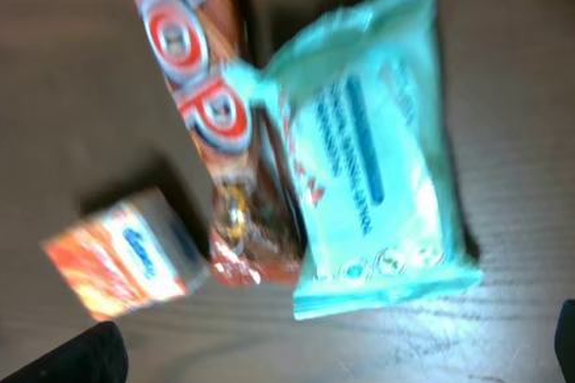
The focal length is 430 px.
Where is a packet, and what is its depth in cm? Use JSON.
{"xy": [129, 262], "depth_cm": 20.8}
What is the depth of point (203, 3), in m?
0.16
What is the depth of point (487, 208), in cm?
18.7
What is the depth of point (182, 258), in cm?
21.6
